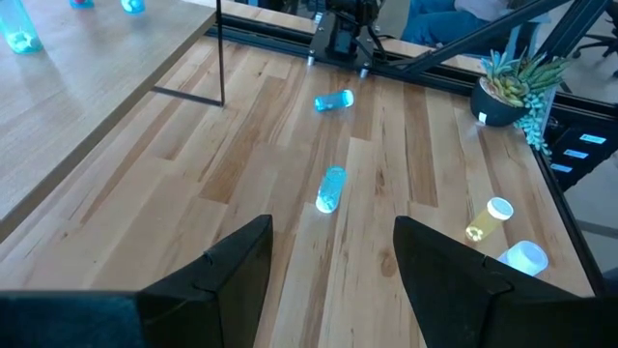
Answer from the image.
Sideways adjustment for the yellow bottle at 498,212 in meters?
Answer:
0.200 metres to the right
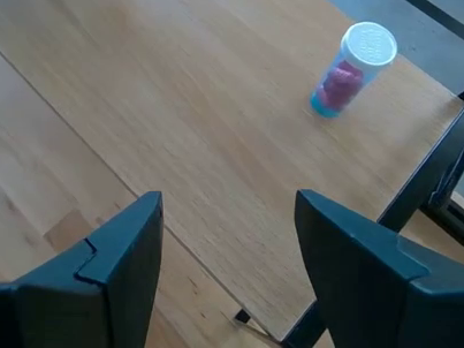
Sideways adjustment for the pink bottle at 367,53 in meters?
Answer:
0.073 metres to the right
